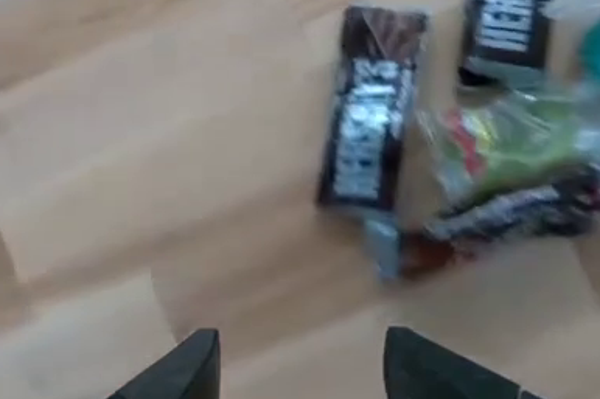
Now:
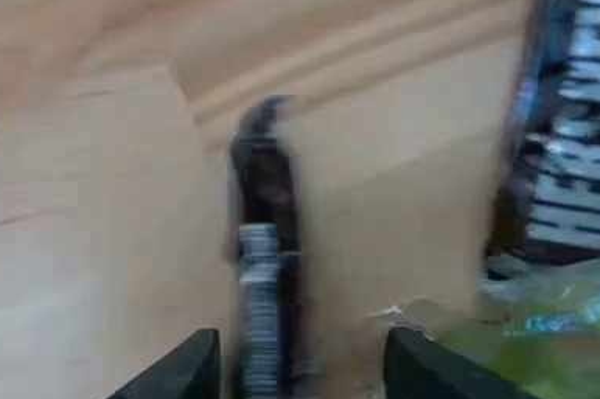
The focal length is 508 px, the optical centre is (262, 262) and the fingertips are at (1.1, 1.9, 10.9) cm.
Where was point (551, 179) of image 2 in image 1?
[489, 15]
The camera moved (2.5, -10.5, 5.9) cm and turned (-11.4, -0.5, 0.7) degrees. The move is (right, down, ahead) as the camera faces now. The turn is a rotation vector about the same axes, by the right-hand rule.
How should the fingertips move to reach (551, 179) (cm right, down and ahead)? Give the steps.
Match in image 1: (489, 15)
Lens distortion: small
Corrected for the turn = (489, 15) rotated by (11.4, 0.5, -0.7) degrees = (521, -130)
Shift in y = -130 - 179 = -309 px
Pixels from centre = -130 - 262 = -392 px
Depth = (focal length · move down - pixels from centre · move ahead) / shift = (508 · (-10.5) - (-392) · 5.9) / (-309) = (-5334 - (-2312.8)) / (-309) = -3021.2 / (-309) = 9.8 cm
Right of the camera = (x - centre x) · depth / focal length = (551 - 262) · 9.8 / 508 = 5.6 cm
Down from the camera = (y - centre y) · depth / focal length = (179 - 262) · 9.8 / 508 = -1.6 cm
From the fingertips = (right, down, depth) - fingertips = (5.6, -1.6, 9.8) - (1.1, 1.9, 10.9) = (4.5, -3.5, -1.1) cm
Would the fingertips close on that exact spot? no
